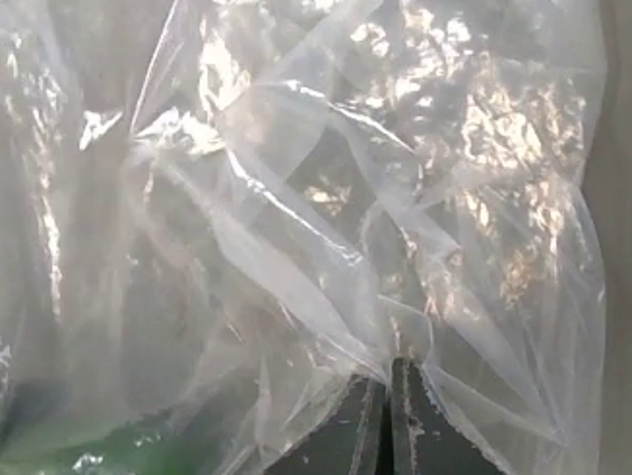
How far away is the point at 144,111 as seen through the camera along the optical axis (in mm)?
187

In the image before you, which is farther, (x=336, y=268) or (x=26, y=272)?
(x=26, y=272)

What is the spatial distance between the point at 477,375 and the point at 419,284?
0.022 m

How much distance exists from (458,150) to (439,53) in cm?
2.0

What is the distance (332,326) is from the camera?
0.532 ft

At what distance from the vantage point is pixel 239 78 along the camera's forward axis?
6.84 inches

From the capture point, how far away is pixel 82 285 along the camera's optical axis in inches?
7.65

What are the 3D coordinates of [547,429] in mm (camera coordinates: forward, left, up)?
(147, -47, -39)

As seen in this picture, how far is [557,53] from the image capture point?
0.468 ft

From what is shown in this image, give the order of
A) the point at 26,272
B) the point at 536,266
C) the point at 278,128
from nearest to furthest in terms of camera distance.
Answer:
1. the point at 536,266
2. the point at 278,128
3. the point at 26,272

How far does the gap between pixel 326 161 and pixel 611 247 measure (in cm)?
6.1

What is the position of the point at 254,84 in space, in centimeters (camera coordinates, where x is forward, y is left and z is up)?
(17.1, 1.3, 3.4)

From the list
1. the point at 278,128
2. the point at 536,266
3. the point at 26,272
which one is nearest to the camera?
the point at 536,266

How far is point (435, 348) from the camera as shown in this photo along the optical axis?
152 millimetres

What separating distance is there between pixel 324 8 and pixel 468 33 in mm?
33

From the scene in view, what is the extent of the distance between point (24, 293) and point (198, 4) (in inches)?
3.27

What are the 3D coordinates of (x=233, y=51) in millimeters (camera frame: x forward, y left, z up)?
(175, 18, 41)

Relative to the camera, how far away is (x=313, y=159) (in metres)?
0.164

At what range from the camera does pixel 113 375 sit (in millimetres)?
188

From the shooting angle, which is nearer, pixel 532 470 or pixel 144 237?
pixel 532 470

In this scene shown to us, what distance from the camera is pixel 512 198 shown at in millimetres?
147

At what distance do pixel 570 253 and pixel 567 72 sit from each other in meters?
0.035
